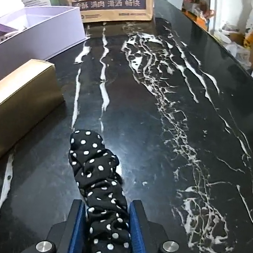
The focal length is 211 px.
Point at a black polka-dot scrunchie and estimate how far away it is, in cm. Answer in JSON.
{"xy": [101, 186], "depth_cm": 11.9}
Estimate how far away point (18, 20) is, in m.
0.385
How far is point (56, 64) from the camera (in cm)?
26.5
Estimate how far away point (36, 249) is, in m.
0.072
